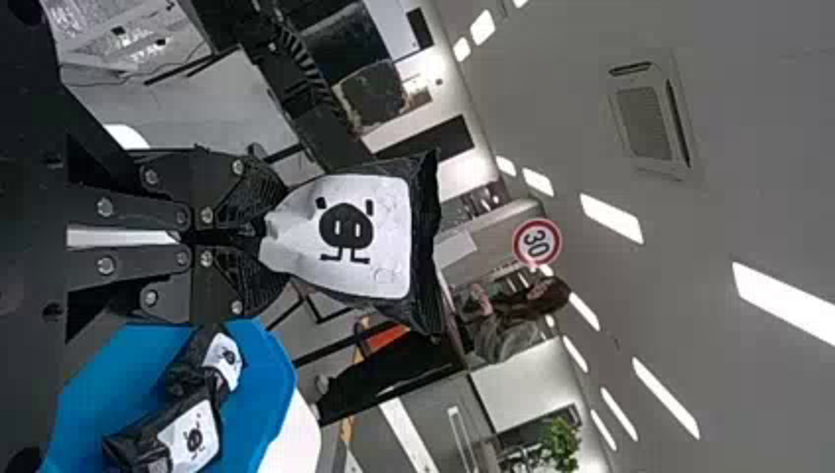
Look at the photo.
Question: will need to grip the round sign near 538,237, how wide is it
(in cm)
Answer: 43.7

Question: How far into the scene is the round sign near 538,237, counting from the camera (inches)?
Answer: 152.8

